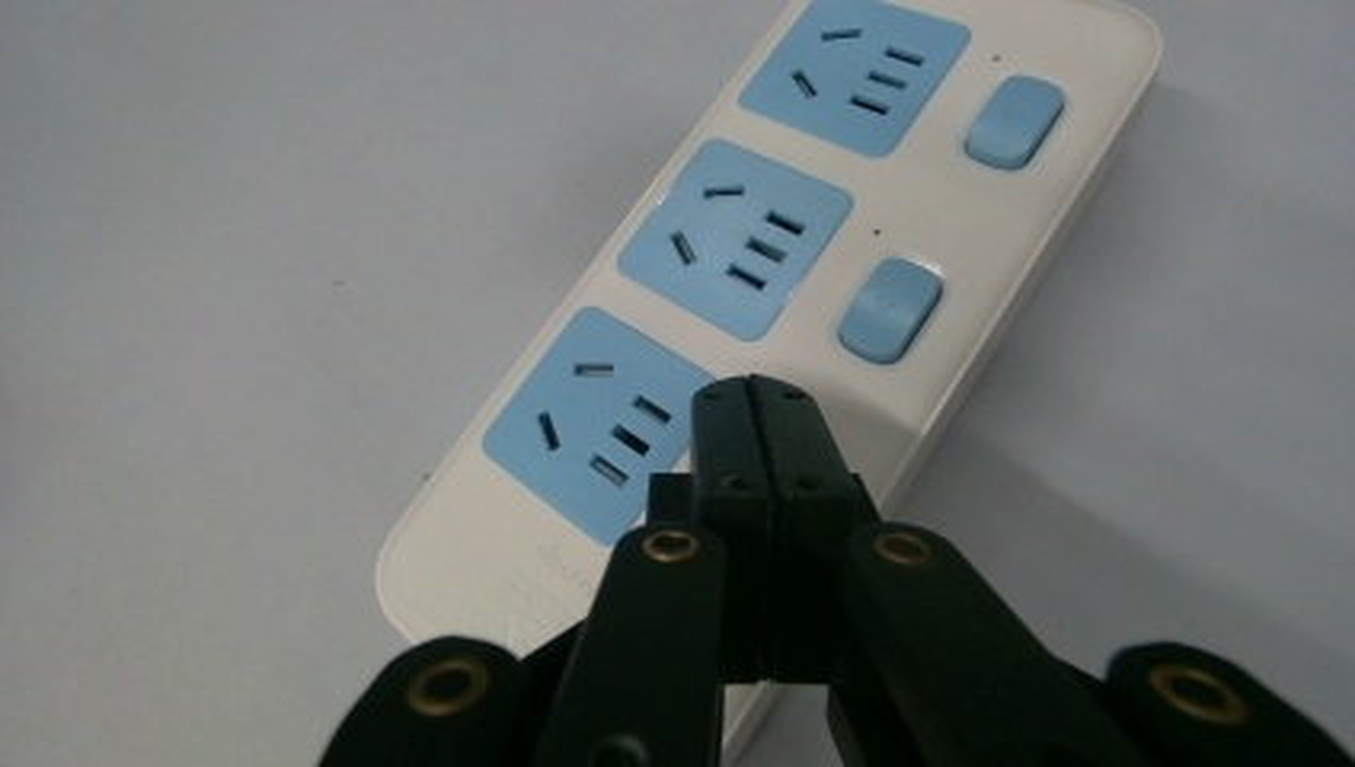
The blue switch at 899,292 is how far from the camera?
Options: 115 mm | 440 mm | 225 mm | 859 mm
115 mm

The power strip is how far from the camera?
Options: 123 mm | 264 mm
123 mm

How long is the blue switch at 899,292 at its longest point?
18 mm.

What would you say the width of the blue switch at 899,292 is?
12 mm.

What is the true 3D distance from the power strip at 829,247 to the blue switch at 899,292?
15 mm.

